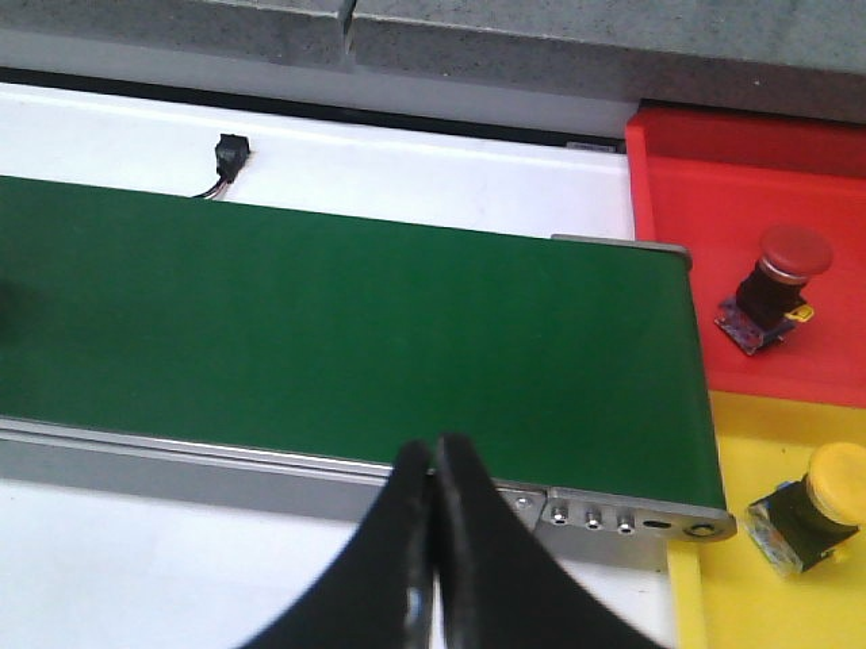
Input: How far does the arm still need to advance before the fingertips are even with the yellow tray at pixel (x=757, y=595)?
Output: 6 inches
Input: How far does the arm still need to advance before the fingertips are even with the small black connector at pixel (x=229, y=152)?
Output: 16 inches
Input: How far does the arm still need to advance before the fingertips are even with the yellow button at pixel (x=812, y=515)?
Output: 6 inches
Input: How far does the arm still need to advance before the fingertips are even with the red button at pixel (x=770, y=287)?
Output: 10 inches
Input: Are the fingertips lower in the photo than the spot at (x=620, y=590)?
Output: no
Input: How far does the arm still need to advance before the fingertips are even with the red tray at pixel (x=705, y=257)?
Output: 14 inches
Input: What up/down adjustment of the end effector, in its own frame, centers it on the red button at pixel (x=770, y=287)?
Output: 2 inches down
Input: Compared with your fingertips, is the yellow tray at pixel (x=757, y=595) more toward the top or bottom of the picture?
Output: bottom
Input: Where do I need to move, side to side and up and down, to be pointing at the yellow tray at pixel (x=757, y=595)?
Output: 6 inches right / 7 inches down
